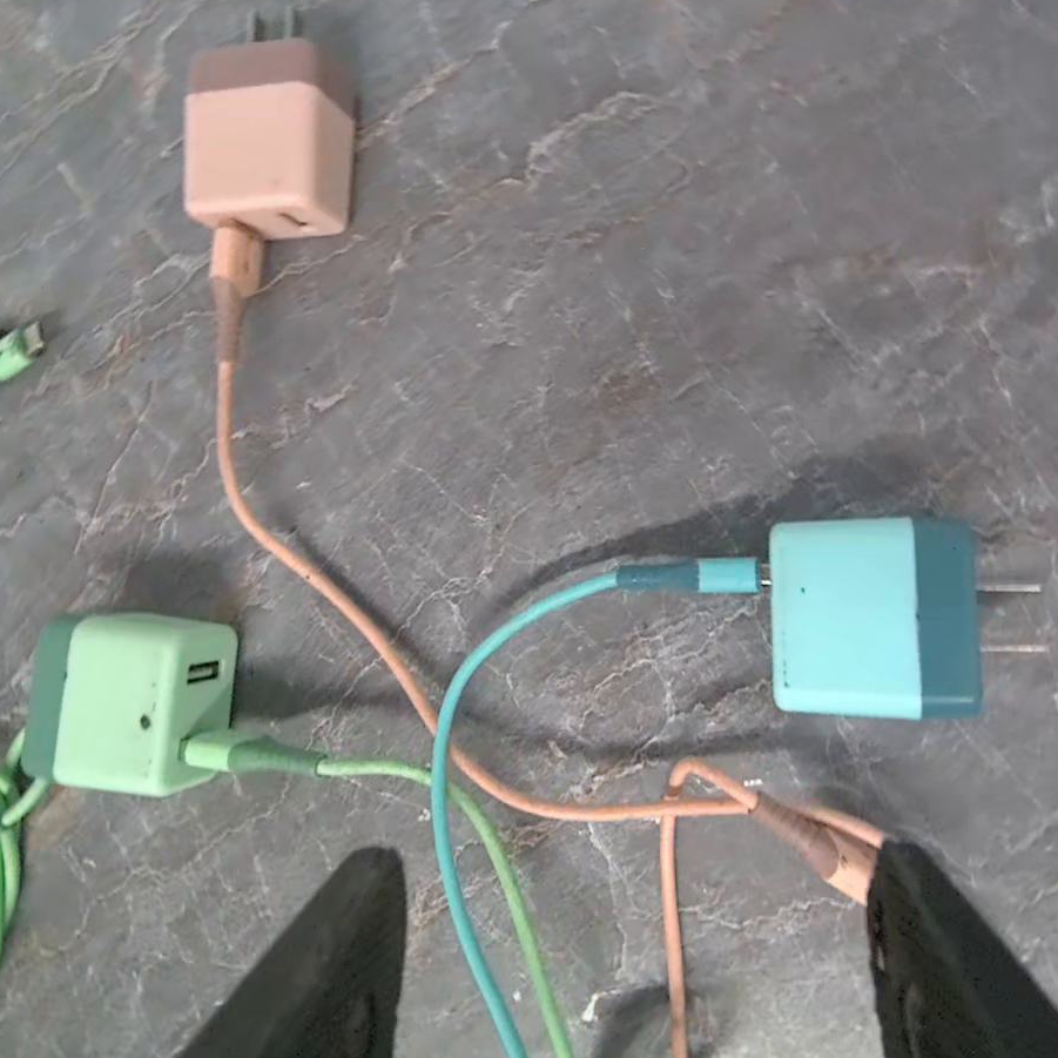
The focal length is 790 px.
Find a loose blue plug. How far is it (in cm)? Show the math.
Location: (863, 620)
Endpoints: (772, 618), (979, 618)
Size in pixels = 979 - 772 = 207 px
Actual size ~ 4.5 cm
Distance = focal length * actual size / size in pixels = 790 * 4.5 / 207 = 17.2 cm
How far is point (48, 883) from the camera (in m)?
0.233
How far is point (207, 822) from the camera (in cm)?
22.6
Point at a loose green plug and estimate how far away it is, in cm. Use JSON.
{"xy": [135, 702], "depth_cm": 20.5}
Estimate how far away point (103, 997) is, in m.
0.226
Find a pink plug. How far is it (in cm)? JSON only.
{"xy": [264, 139], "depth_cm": 21.8}
